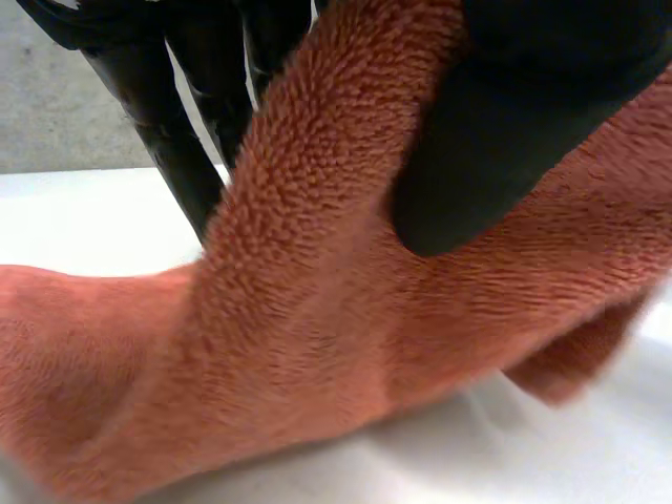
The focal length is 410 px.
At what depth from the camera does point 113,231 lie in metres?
0.333

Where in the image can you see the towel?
(316, 348)

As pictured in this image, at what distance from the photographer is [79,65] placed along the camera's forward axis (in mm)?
559

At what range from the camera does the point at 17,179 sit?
20.06 inches

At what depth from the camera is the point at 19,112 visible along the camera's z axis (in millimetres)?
531

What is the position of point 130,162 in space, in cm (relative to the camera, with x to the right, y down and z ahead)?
(-32.2, -14.6, 64.0)

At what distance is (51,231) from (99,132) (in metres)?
0.341

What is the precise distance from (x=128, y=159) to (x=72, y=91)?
11.4 cm

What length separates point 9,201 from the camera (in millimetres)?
402

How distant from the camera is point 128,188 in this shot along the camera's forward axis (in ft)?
1.609

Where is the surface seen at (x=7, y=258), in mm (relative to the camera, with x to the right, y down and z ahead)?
(-215, 2, 267)

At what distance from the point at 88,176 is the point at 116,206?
0.641 feet

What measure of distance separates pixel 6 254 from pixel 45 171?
0.368m

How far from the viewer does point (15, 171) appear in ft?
1.793

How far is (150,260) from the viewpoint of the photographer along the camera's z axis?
28.3cm
